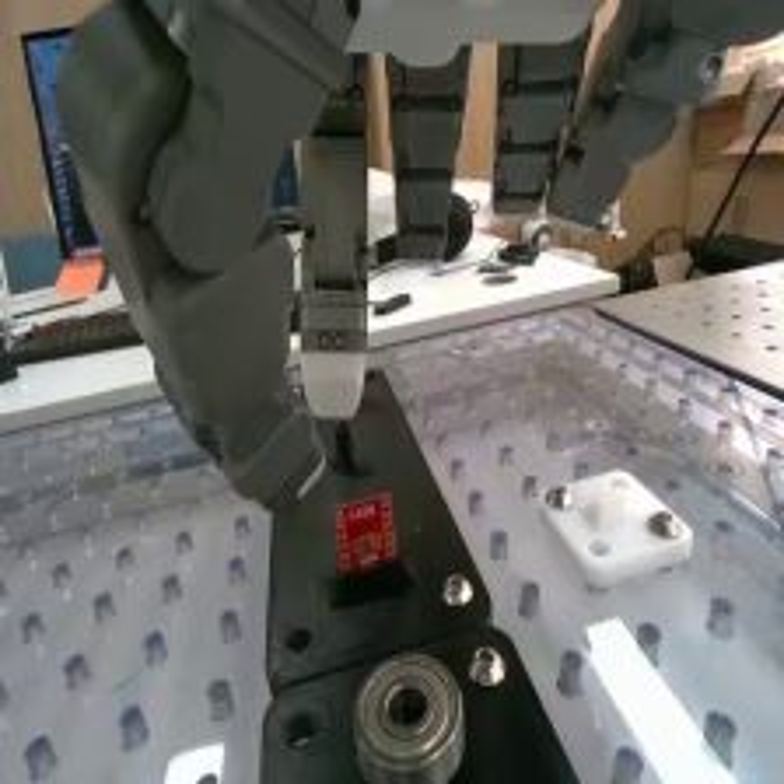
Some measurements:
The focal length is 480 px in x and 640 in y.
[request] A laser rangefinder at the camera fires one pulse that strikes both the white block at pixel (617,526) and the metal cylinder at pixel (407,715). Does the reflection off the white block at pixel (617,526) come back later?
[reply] yes
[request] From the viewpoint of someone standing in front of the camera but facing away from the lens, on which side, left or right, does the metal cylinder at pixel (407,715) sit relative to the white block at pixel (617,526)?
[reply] left
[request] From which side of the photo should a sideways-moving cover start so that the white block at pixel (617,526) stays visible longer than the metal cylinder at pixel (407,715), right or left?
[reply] left
